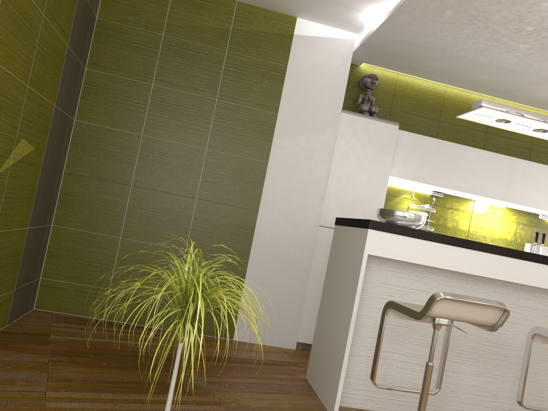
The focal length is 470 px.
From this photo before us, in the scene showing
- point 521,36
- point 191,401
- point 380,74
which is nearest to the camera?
point 191,401

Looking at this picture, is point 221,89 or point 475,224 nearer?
point 221,89

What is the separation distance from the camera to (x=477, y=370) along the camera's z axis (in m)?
3.02

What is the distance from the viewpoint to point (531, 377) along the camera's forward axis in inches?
121

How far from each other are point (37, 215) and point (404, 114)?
133 inches

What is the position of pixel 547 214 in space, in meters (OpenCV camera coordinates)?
(2.77, 0.09, 4.81)

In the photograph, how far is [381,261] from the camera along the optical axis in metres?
2.92

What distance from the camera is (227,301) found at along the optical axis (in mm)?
1430

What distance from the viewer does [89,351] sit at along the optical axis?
117 inches

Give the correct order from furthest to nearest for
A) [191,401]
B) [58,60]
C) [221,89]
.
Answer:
1. [221,89]
2. [58,60]
3. [191,401]

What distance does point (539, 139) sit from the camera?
4.91m

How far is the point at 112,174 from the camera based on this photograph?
3.76m

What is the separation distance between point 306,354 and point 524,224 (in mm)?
2704

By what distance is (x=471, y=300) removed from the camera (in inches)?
82.0

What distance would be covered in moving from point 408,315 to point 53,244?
9.07 ft

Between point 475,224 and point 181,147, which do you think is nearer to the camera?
point 181,147

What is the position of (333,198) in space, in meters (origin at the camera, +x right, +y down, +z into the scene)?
(0.51, -0.06, 4.06)

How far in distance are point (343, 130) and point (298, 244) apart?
105cm

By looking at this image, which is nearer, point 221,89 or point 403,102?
point 221,89

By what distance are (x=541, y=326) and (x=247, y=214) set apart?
7.39 feet

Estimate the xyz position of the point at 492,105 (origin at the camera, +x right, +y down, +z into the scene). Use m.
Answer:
(1.45, -0.66, 3.14)

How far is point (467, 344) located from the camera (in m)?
3.01

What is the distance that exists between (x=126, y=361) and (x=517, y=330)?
8.18 feet
